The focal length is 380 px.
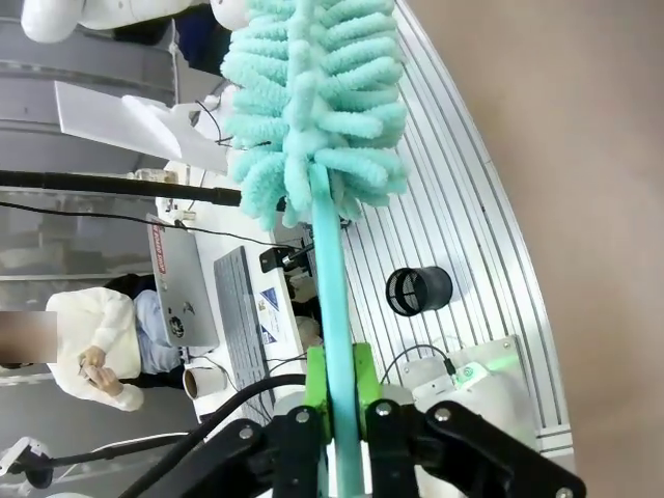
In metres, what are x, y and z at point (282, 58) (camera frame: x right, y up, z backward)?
(-0.017, 0.080, -0.134)

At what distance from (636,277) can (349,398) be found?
386 millimetres

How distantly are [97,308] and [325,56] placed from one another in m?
1.734

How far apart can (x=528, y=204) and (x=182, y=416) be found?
7.868 ft

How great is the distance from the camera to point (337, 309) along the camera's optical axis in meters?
0.127

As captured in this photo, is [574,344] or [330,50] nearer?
[330,50]

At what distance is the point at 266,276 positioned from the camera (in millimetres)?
871

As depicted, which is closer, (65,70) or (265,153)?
(265,153)

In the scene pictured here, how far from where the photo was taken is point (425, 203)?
663 mm

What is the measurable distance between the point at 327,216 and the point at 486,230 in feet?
1.718

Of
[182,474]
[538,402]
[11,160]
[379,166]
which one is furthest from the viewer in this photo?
[11,160]

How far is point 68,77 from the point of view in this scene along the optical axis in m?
2.420

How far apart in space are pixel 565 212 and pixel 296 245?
0.603 meters

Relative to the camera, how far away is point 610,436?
31.5cm

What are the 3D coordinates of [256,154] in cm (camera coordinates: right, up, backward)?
(-2.7, 4.2, -14.2)

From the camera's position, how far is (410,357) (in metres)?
0.687

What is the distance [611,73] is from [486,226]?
12.74 inches

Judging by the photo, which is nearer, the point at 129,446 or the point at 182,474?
the point at 182,474

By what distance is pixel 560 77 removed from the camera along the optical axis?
37.5 centimetres

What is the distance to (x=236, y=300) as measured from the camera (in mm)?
945

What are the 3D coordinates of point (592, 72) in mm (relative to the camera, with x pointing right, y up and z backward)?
(330, 232, -338)

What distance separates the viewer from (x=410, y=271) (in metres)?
0.622

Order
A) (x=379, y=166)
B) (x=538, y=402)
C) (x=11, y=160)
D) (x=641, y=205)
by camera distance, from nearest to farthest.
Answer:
(x=379, y=166)
(x=641, y=205)
(x=538, y=402)
(x=11, y=160)
